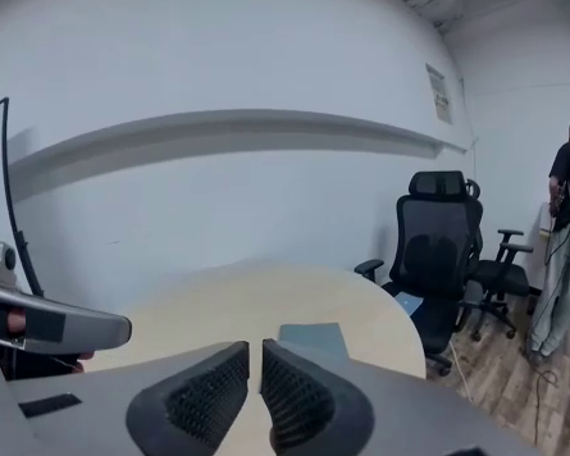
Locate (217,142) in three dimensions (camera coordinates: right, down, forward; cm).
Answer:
(-39.6, -52.2, 107.2)

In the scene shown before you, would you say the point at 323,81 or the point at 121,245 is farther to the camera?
the point at 323,81

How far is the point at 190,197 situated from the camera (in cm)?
105.0

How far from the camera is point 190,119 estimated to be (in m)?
0.906

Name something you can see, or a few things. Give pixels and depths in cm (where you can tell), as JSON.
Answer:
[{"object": "notebook", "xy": [314, 337], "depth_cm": 49.1}, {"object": "black office chair", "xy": [437, 237]}]

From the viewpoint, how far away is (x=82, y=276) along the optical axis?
79.3cm

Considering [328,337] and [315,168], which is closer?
[328,337]

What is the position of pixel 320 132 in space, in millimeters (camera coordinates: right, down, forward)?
(272, -692, 1352)

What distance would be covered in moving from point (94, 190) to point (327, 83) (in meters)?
1.619

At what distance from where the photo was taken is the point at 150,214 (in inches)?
37.82

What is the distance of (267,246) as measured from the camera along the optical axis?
129.0 cm

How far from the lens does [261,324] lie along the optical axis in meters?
0.582

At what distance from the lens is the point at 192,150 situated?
102.0 cm

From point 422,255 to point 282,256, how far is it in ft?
3.402

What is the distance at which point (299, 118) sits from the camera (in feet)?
3.896

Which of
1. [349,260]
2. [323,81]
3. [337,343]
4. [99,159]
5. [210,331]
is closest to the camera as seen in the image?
[337,343]

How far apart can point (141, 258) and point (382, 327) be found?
124.8 cm

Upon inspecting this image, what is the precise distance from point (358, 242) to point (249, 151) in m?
1.135
